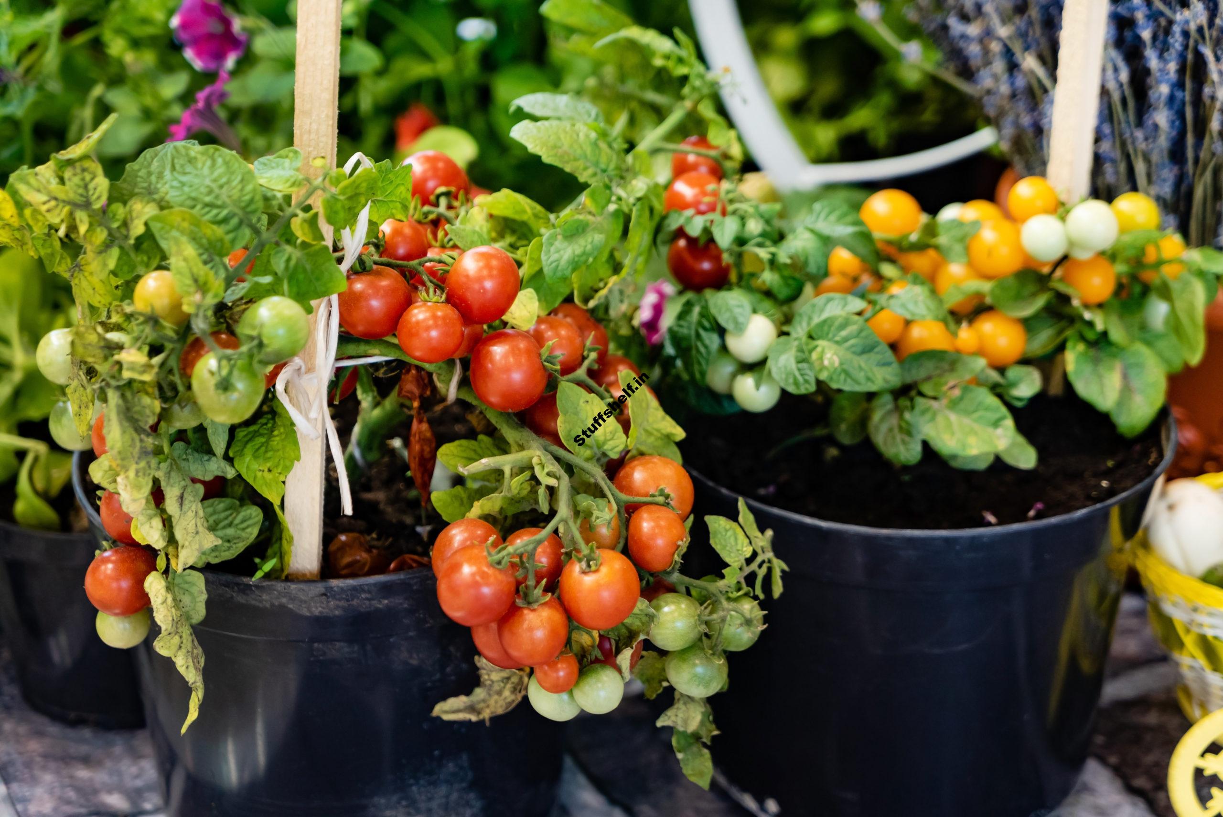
the green unripe tomato located at (x=231, y=392) grasp width: 1.0 inches
the cluster of red tomatoes located at (x=564, y=587) - width: 3.8 inches
the plastic pot rim located at (x=960, y=530) longest dimension: 8.0 inches
